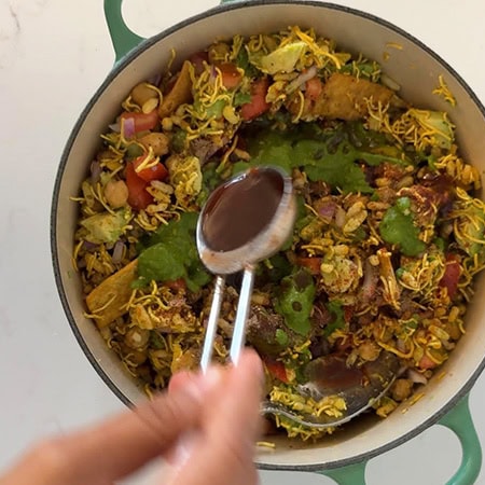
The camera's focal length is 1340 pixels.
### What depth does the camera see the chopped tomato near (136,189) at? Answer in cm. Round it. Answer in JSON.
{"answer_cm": 69}

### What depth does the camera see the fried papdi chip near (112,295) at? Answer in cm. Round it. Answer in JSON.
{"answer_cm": 68}

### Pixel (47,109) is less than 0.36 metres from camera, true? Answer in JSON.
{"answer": false}

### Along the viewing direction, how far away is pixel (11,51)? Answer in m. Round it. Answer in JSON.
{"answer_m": 0.73}

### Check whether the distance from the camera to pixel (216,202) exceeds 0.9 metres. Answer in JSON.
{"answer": false}

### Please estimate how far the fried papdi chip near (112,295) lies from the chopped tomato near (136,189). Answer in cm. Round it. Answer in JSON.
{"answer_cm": 6}

